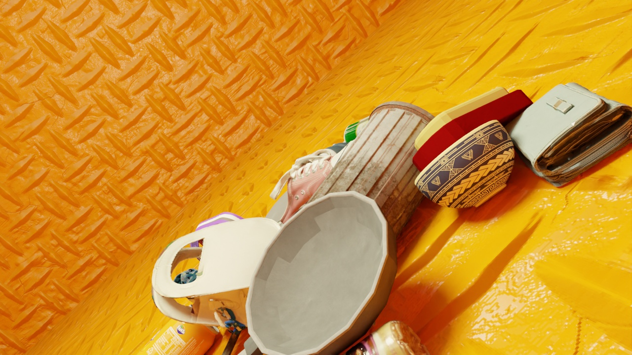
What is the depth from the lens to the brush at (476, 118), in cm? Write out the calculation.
Edges: (412, 158), (527, 96)
True size parallel to the image plane ≈ 15.8 cm
Size in pixels = √((527 - 412)² + (158 - 96)²) = 131 px
Focal length ≈ 450 px
Depth = focal length · true size / size in pixels = 450 · 15.8 / 131 = 54.3 cm
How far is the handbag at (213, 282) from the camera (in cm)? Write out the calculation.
Edges: (157, 307), (280, 225)
True size parallel to the image plane ≈ 22.6 cm
Size in pixels = √((280 - 157)² + (307 - 225)²) = 148 px
Depth = focal length · true size / size in pixels = 450 · 22.6 / 148 = 68.7 cm
